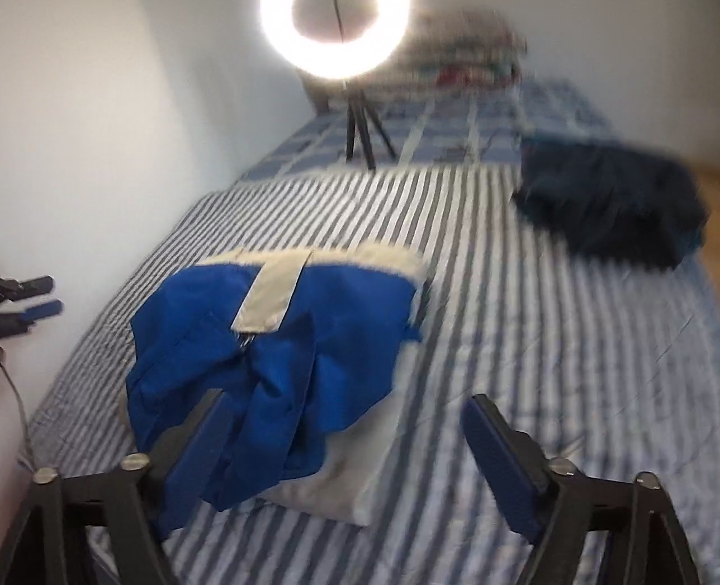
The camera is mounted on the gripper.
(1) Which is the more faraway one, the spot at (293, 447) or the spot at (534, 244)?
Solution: the spot at (534, 244)
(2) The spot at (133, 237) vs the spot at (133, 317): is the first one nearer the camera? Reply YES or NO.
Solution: NO
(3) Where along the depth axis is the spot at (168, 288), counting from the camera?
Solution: 0.364 m
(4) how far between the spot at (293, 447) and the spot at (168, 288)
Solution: 0.253 m
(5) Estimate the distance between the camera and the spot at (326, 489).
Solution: 0.222 m
